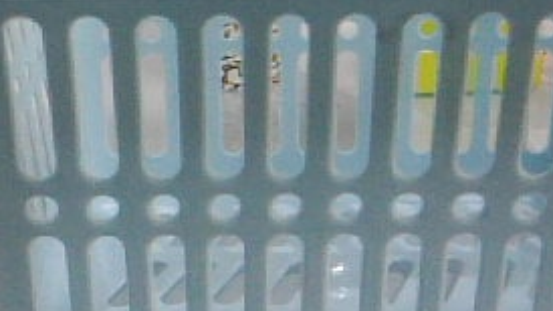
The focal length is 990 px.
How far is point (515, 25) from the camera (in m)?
0.282
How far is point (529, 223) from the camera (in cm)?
31.3
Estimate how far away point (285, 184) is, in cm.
30.7
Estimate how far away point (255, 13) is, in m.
0.281
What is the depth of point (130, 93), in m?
0.292
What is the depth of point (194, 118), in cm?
29.6
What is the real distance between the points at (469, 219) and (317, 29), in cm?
8.0
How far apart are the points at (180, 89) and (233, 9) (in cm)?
3.0
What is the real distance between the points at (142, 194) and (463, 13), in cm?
11.1
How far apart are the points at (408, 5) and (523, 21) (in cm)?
3.3
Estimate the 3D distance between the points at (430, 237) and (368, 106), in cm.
5.0
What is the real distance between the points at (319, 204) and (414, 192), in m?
0.030
